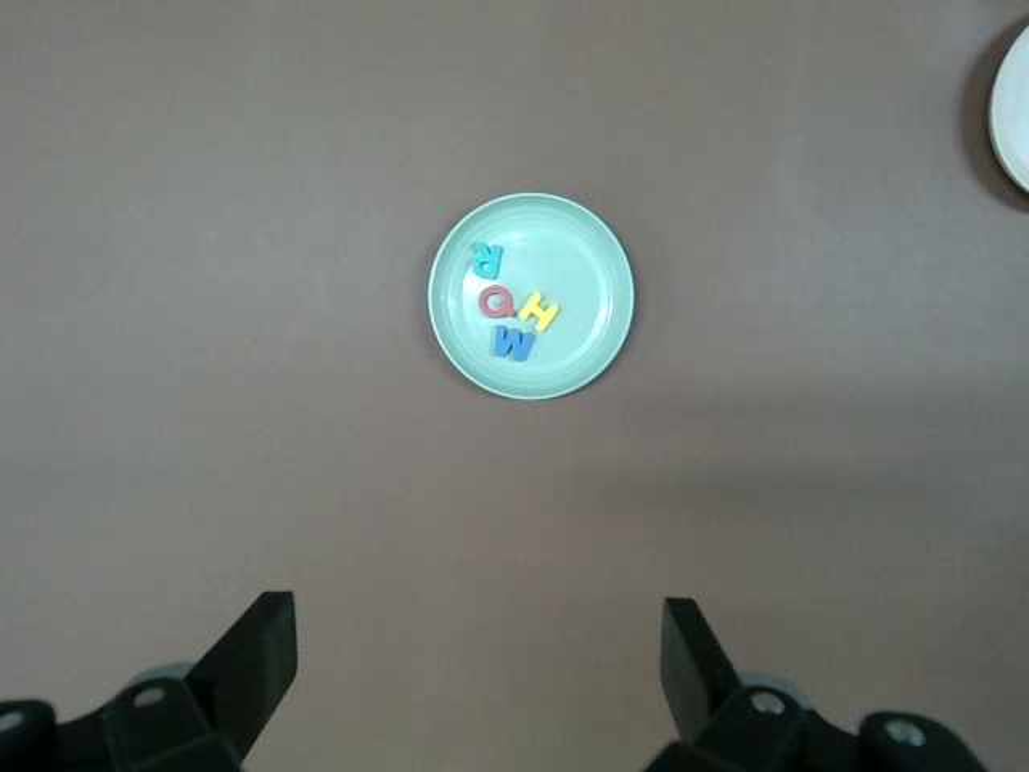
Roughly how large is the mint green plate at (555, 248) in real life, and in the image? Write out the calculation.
Real size ≈ 19.9 cm
Edges: (530, 193), (530, 398)
Size in the image = 398 − 193 = 205 px
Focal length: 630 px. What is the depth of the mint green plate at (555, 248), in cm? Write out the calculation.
Distance = focal length × real size / size in the image = 630 × 19.9 / 205 = 61.2 cm
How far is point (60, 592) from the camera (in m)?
0.664
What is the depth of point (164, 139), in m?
0.613
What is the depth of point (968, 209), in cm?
62.4
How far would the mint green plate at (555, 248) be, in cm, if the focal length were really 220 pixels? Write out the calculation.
Distance = focal length × real size / size in the image = 220 × 19.9 / 205 = 21.4 cm
